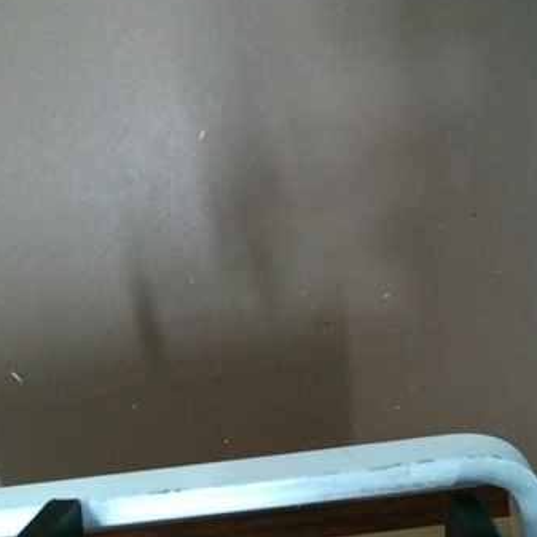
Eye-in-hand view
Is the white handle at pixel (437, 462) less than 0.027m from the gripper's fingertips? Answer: No
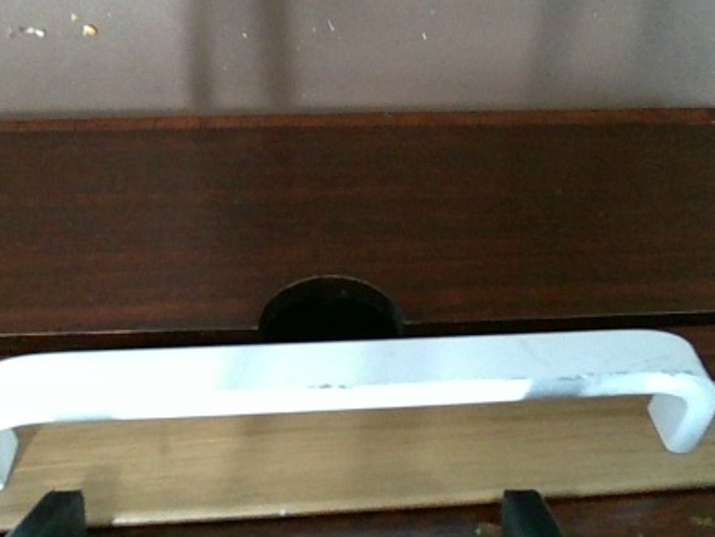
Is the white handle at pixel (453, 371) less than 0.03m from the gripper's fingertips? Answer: No
